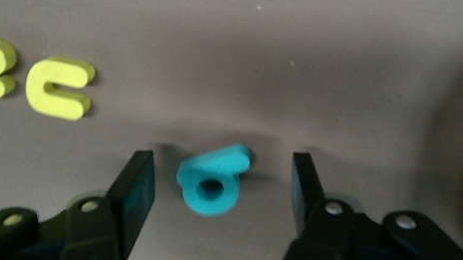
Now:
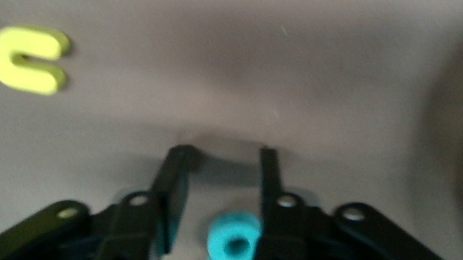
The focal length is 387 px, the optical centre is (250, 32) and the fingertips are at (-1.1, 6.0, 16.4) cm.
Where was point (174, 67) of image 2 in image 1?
[191, 95]
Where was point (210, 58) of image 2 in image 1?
[223, 87]
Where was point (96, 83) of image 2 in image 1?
[119, 108]
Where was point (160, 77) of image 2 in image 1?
[178, 104]
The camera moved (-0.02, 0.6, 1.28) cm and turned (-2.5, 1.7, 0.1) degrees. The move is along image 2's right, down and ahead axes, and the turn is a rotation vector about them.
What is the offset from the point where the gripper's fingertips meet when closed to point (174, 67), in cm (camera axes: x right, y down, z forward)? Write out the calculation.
In image 1: (191, 95)
Lens distortion: small
Without the rotation = (191, 95) rotated by (2.5, -1.7, -0.1) degrees = (180, 78)
Disparity in y = 78 - 67 = 11 px
Pixels from centre = 78 - 32 = 46 px
Depth = (focal length * move down - pixels from centre * move ahead) / disparity = (387 * 0.6 - 46 * 1.28) / 11 = (232.2 - 58.88) / 11 = 173.32 / 11 = 15.8 cm
Right of the camera = (x - centre x) * depth / focal length = (174 - 250) * 15.8 / 387 = -3.1 cm
Down from the camera = (y - centre y) * depth / focal length = (67 - 32) * 15.8 / 387 = 1.4 cm
Offset = (right, down, depth) - fingertips = (-3.1, 1.4, 15.8) - (-1.1, 6.0, 16.4) = (-2.0, -4.6, -0.6) cm
Would the fingertips close on that exact spot? no
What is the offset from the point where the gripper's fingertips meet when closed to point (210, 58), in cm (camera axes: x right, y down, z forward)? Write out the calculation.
In image 1: (223, 87)
Lens distortion: small
Without the rotation = (223, 87) rotated by (2.5, -1.7, -0.1) degrees = (212, 70)
Disparity in y = 70 - 58 = 12 px
Pixels from centre = 70 - 32 = 38 px
Depth = (focal length * move down - pixels from centre * move ahead) / disparity = (387 * 0.6 - 38 * 1.28) / 12 = (232.2 - 48.64) / 12 = 183.56 / 12 = 15.3 cm
Right of the camera = (x - centre x) * depth / focal length = (210 - 250) * 15.3 / 387 = -1.6 cm
Down from the camera = (y - centre y) * depth / focal length = (58 - 32) * 15.3 / 387 = 1.0 cm
Offset = (right, down, depth) - fingertips = (-1.6, 1.0, 15.3) - (-1.1, 6.0, 16.4) = (-0.5, -5.0, -1.1) cm
Would the fingertips close on that exact spot? no
